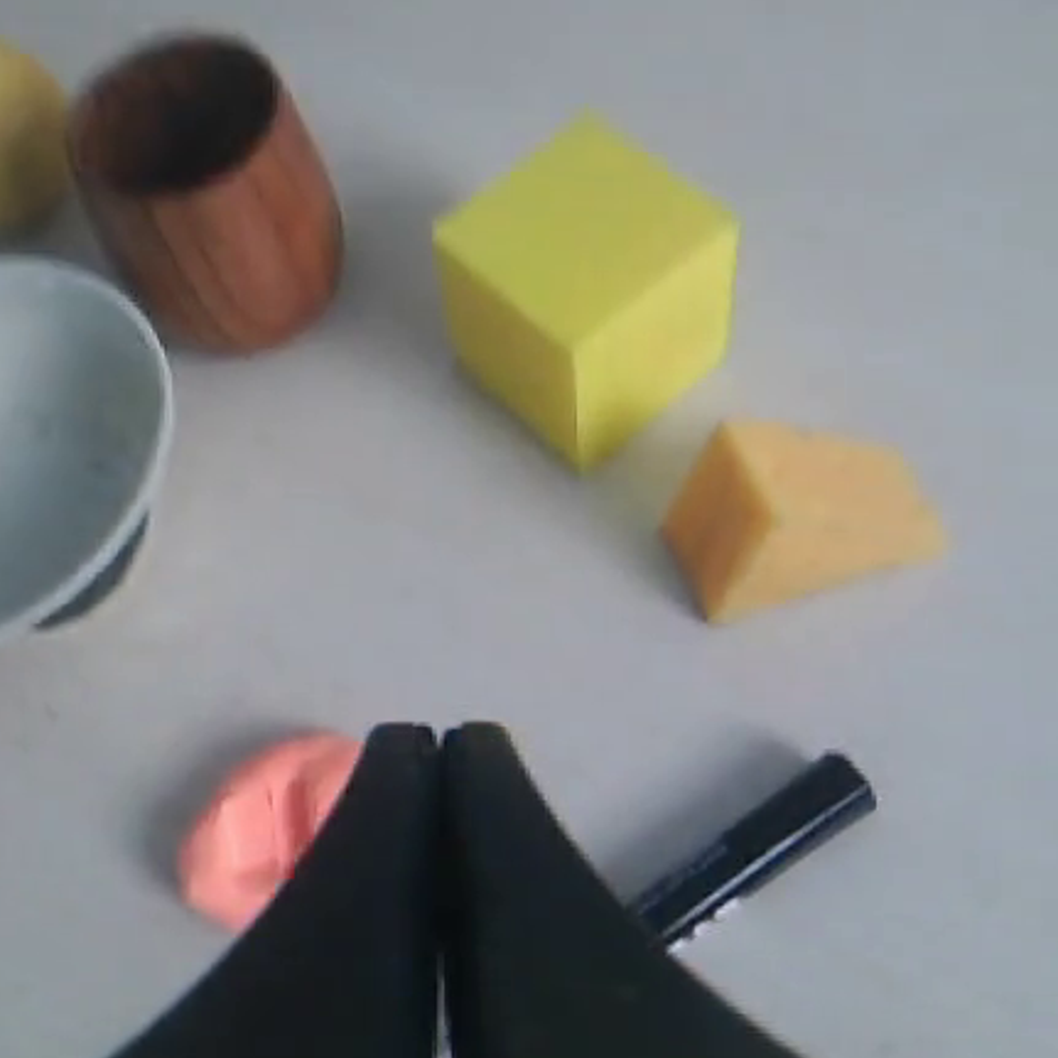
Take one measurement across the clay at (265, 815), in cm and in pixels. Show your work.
Real size ≈ 5.4 cm
Opposite edges: (199, 910), (323, 733)
Size in the image = √((323 - 199)² + (910 - 733)²) = 216 px
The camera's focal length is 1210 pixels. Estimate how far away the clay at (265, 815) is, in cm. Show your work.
Distance from the camera = focal length × real size / size in the image = 1210 × 5.4 / 216 = 30.2 cm
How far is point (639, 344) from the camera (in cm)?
33.3
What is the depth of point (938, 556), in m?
0.34
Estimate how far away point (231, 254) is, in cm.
35.2
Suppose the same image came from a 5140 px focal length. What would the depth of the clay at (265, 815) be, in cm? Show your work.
Distance from the camera = focal length × real size / size in the image = 5140 × 5.4 / 216 = 128.5 cm
